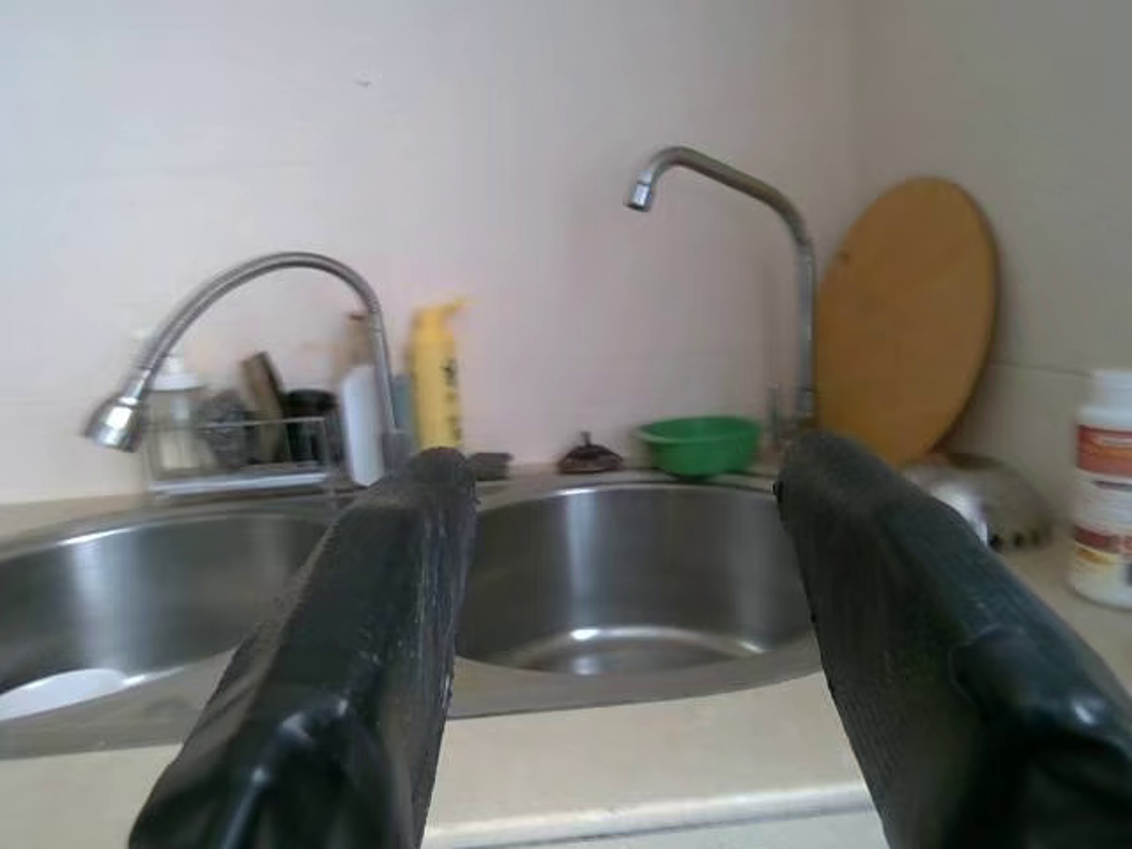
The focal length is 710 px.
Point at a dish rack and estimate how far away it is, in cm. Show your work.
Location: (273, 455)
Opposite edges: (146, 459), (342, 454)
Apparent span = √((342 - 146)² + (459 - 454)²) = 196 px
Physical span ≈ 22.0 cm
Distance from the camera = focal length · physical span / apparent span = 710 · 22.0 / 196 = 79.7 cm
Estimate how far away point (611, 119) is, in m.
0.824
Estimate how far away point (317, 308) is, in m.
0.824
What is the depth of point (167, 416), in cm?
79.5
